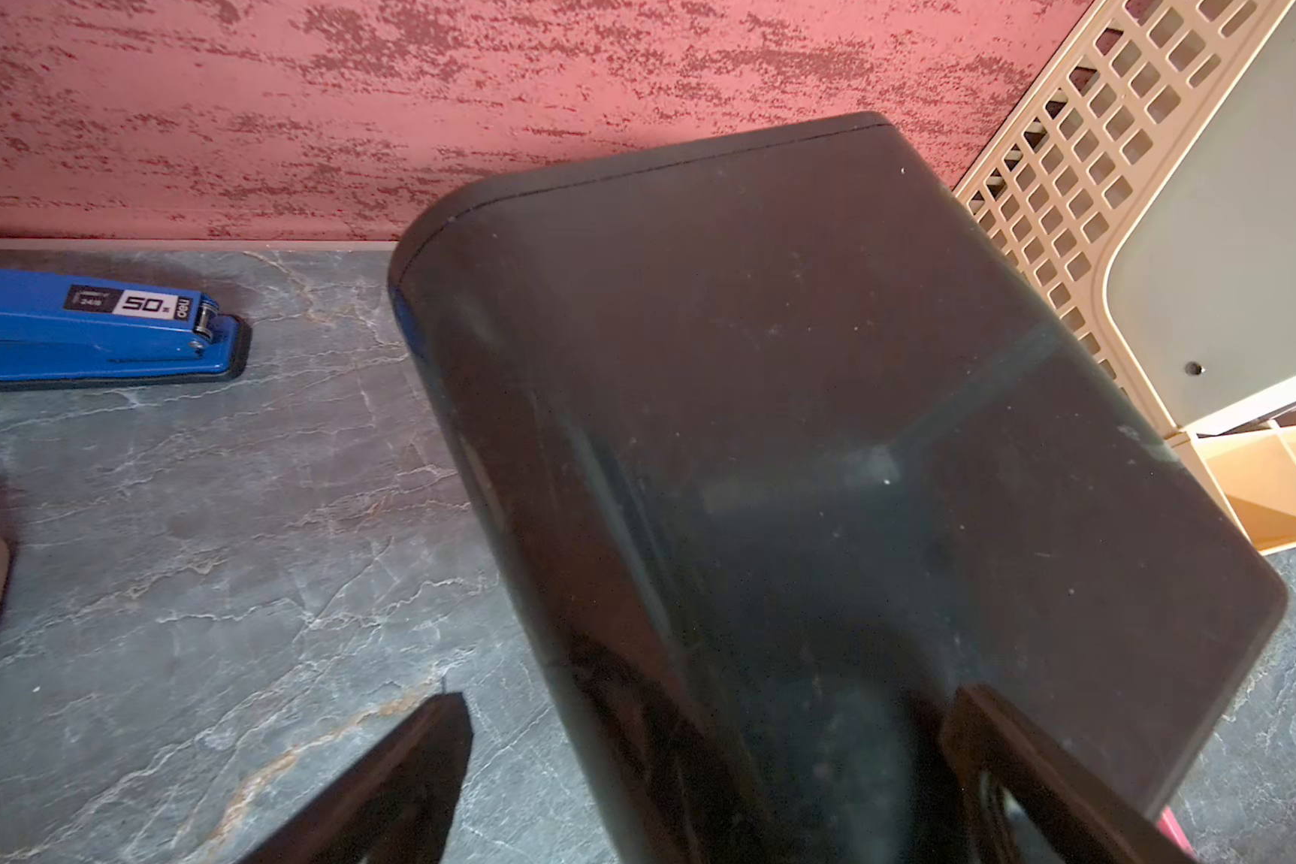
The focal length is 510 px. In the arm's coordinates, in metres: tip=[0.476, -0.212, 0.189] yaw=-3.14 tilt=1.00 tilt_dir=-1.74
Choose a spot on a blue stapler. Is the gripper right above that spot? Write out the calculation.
Blue stapler: at (127, 348)
Where the gripper would land: (711, 713)
Error right in the picture: about -0.250 m
Error up in the picture: about 0.148 m
Picture right, in the arm's axes = (cos(yaw), sin(yaw)) = (cos(-3.14), sin(-3.14)) = (-1.000, -0.002)
Picture up, in the arm's axes = (-sin(yaw), cos(yaw)) = (0.002, -1.000)
Move = error right * picture right + error up * picture up = -0.250 * (-1.000, -0.002) + 0.148 * (0.002, -1.000) = (0.250, -0.147) m
Target = tip + move = (0.476, -0.212) + (0.250, -0.147) = (0.726, -0.359) m
Distance to move = sqrt(0.250^2 + (-0.147)^2) = 0.290 m
Lined up (within 0.02 m)? 0.290 >= 0.02, so no
